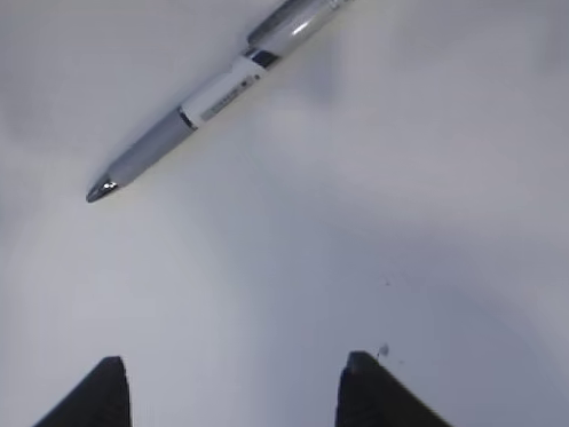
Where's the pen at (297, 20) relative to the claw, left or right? right
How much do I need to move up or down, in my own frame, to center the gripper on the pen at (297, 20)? up 6.5cm
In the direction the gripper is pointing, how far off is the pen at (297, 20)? ~11.5cm
